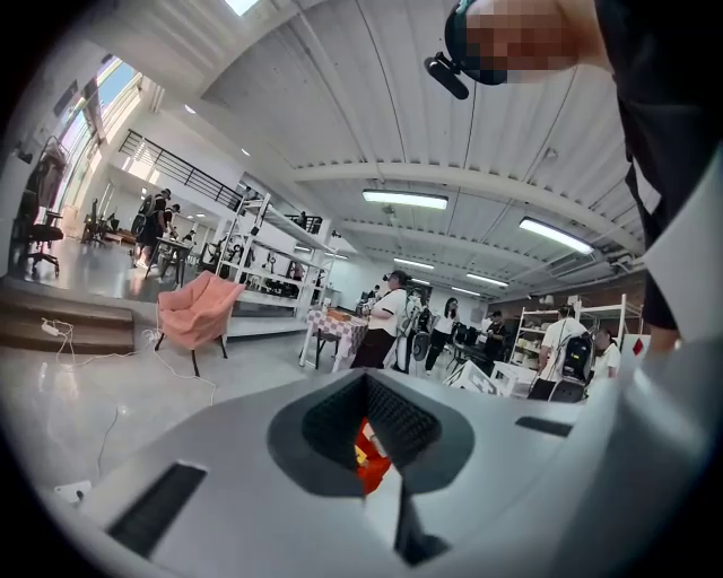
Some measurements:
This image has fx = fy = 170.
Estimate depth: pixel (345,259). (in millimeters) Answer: Close to 5161 millimeters.
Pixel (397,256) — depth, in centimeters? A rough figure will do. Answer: Roughly 474 centimeters from the viewpoint.
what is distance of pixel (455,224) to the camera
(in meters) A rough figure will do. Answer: It's about 2.77 meters away.
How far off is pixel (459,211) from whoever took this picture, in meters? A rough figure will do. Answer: Maybe 2.39 meters.
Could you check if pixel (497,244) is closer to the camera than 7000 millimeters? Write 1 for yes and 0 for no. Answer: 1
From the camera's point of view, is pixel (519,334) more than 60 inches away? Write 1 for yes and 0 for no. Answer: 1
